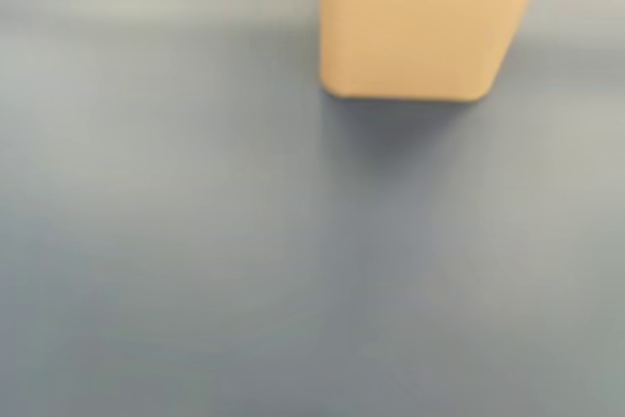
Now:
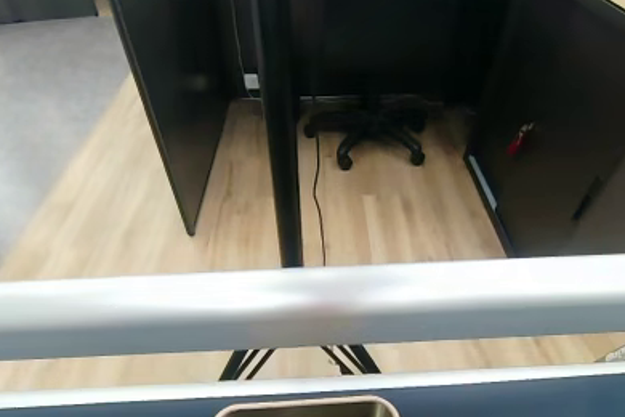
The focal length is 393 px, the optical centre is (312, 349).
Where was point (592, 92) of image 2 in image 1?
out of view
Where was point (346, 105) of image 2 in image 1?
out of view
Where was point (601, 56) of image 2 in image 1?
out of view
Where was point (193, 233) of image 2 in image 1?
out of view
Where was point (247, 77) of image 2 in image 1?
out of view
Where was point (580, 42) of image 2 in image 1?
out of view
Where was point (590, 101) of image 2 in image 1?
out of view
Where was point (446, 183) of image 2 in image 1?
out of view
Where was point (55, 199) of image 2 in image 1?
out of view
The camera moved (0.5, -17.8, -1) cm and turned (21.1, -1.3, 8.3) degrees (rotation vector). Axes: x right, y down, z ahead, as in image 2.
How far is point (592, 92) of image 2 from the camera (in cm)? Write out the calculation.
Same point in image 1: out of view, so can't triangulate
Estimated depth ≈ 101.5 cm
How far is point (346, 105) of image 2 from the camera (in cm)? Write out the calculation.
Same point in image 1: out of view, so can't triangulate
Estimated depth ≈ 201.9 cm
